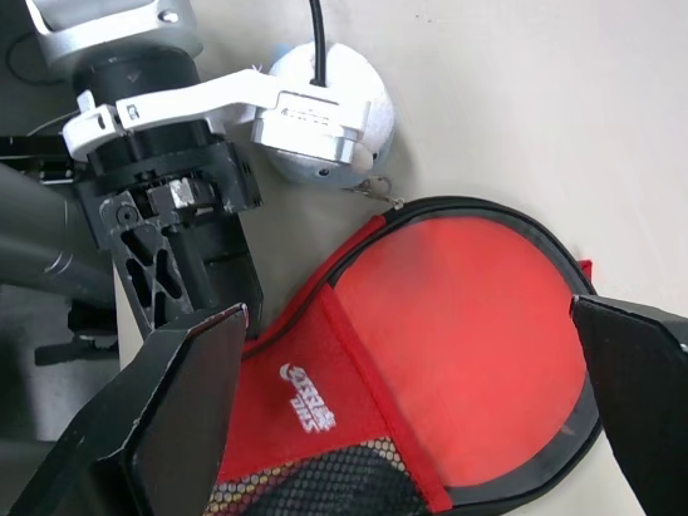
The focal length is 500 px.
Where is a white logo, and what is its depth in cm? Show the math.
Position in the image: (317, 417)
Edge pixels: (289, 362), (323, 431)
Size in pixels = sqrt((323 - 289)^2 + (431 - 362)^2) = 77 px
True size ≈ 3.7 cm
Distance = focal length * true size / size in pixels = 500 * 3.7 / 77 = 24.0 cm
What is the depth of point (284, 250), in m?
0.280
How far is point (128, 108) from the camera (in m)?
0.172
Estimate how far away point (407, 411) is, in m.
0.254
